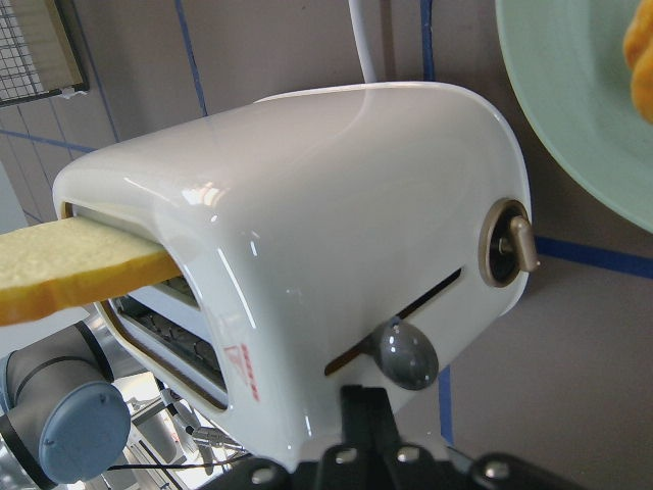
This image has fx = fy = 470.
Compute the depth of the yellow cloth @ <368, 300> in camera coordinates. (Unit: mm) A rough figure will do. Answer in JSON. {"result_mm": null}
Is there a grey lever knob in this image? Answer in JSON. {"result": true}
Report the depth value at the point at <480, 374>. (Unit: mm) A rough figure will do. Answer in JSON. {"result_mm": 308}
